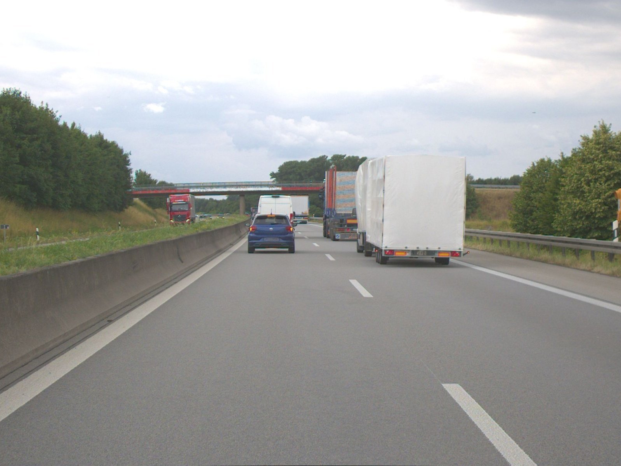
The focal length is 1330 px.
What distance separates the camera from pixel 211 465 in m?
7.98

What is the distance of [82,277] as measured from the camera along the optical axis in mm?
17034

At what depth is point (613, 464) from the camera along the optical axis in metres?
8.10

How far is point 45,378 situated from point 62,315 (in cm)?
344

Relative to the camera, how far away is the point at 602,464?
8.11m

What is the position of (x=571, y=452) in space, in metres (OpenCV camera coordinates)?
(1.69, 1.41, 8.63)

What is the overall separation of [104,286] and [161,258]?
762 cm

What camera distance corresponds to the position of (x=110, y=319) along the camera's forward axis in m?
18.1

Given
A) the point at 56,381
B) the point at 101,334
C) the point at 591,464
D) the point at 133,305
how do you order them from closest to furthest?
the point at 591,464 < the point at 56,381 < the point at 101,334 < the point at 133,305

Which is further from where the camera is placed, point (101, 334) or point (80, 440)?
point (101, 334)

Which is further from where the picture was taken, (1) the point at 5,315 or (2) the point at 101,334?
(2) the point at 101,334

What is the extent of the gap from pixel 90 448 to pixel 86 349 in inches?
236

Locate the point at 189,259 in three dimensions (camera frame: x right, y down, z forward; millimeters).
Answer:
(-2945, 636, 32241)

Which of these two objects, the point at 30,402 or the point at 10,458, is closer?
the point at 10,458

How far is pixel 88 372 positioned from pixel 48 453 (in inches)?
167

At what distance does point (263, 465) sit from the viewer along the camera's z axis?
7.99 meters

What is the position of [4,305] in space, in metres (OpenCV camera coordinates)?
(-2.91, 0.69, 12.61)

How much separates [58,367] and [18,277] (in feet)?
5.26

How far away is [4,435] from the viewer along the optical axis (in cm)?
897

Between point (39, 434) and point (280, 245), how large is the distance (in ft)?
123

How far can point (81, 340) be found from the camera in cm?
1542

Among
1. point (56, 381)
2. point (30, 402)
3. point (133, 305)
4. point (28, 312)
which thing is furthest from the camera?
point (133, 305)

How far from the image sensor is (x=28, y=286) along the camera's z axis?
542 inches
